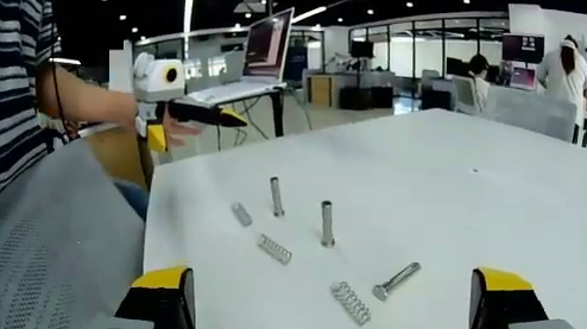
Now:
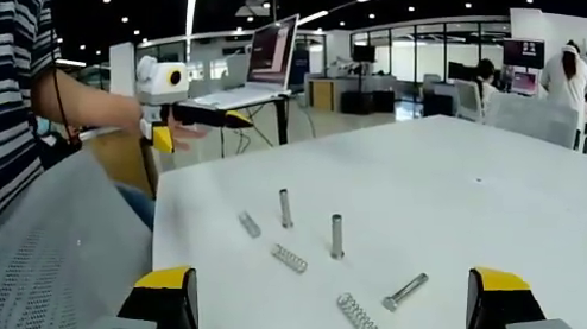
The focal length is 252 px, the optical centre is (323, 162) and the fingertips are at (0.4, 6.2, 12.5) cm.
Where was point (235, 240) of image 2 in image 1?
[228, 230]
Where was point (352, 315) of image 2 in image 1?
[346, 302]
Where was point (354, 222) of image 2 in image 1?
[346, 213]
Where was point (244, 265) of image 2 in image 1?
[236, 255]
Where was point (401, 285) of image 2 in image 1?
[392, 274]
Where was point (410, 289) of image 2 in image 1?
[401, 278]
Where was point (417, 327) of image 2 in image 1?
[410, 316]
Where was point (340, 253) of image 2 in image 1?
[331, 241]
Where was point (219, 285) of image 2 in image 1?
[213, 277]
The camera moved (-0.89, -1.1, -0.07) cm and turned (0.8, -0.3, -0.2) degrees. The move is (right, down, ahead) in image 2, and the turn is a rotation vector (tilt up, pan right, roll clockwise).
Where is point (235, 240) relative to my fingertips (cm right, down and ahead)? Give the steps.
Same point in image 1: (228, 230)
Lens distortion: small
With the camera's turn undone = (228, 230) rotated by (-0.8, 0.3, 0.2) degrees = (229, 233)
Parallax in y = 233 - 240 = -7 px, too small to triangulate
Depth ≈ 32.9 cm
Right of the camera ≈ -12.4 cm
Down from the camera ≈ 11.0 cm
Offset = (right, down, depth) - fingertips = (-12.4, 11.0, 32.9) - (0.4, 6.2, 12.5) = (-12.8, 4.8, 20.4) cm
If I closed now, would that point be between the fingertips? no
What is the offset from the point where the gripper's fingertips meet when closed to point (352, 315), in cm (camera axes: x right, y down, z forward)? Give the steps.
Same point in image 1: (346, 302)
Lens distortion: too large to triangulate
Depth ≈ 21.0 cm
Right of the camera ≈ 2.8 cm
Down from the camera ≈ 14.8 cm
Offset = (right, down, depth) - fingertips = (2.8, 14.8, 21.0) - (0.4, 6.2, 12.5) = (2.4, 8.6, 8.5) cm
If I closed now, would that point be between the fingertips? no
